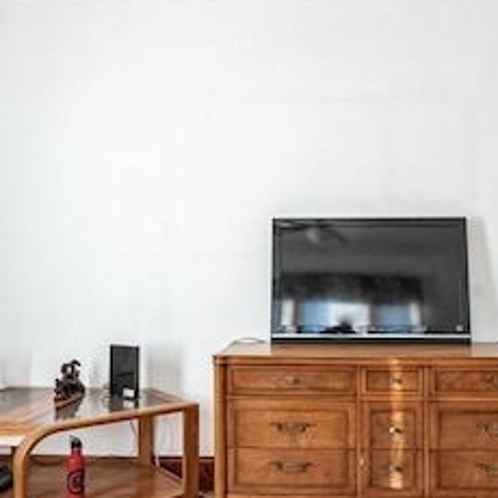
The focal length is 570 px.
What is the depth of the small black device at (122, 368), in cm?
272.3
